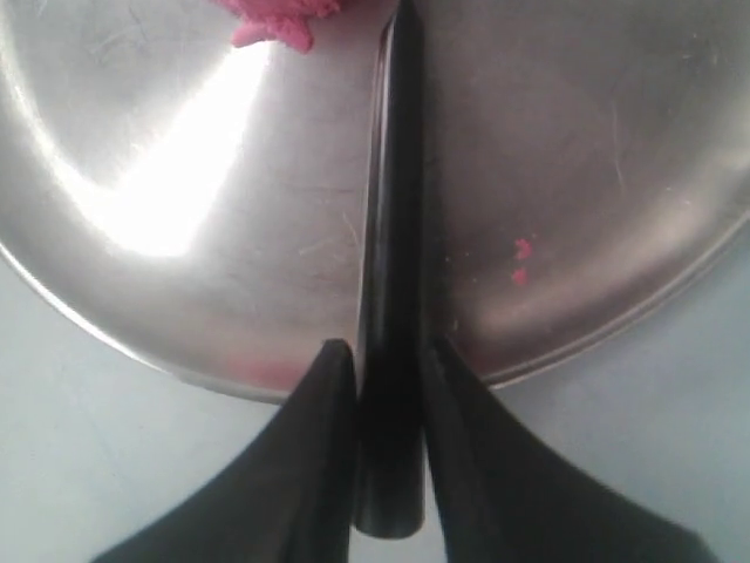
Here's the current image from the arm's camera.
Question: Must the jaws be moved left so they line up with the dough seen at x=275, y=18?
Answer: Yes

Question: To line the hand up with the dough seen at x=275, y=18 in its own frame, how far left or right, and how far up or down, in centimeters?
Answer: Left 2.4cm; up 7.7cm

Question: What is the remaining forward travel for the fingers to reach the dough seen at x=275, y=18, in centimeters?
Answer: 6.1cm

